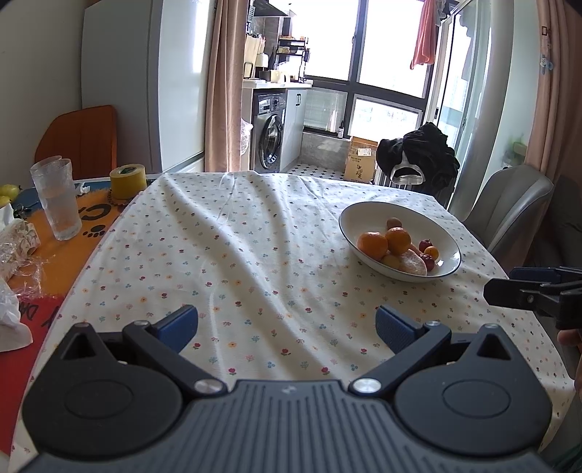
<question>Tell which is farther away: pixel (61,201) or pixel (304,58).</question>
<answer>Pixel (304,58)</answer>
<question>Tell which is farther away: pixel (279,52) or pixel (406,233).</question>
<answer>Pixel (279,52)</answer>
<question>Tell which is farther away: pixel (359,106) or pixel (89,255).</question>
<answer>Pixel (359,106)</answer>
<question>i need the depth for pixel (184,177)
(in mm)</question>
<answer>Roughly 584 millimetres</answer>
